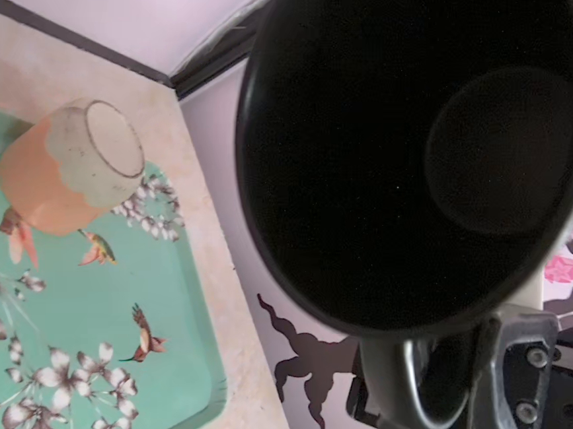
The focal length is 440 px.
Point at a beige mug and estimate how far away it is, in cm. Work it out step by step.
Pixel: (70, 169)
Opposite edges: (11, 205), (132, 128)
Size in pixels = sqrt((132 - 11)^2 + (205 - 128)^2) = 143 px
True size ≈ 12.1 cm
Distance from the camera = focal length * true size / size in pixels = 440 * 12.1 / 143 = 37.2 cm
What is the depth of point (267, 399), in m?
0.693
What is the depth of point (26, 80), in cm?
44.8
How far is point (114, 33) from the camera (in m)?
0.622
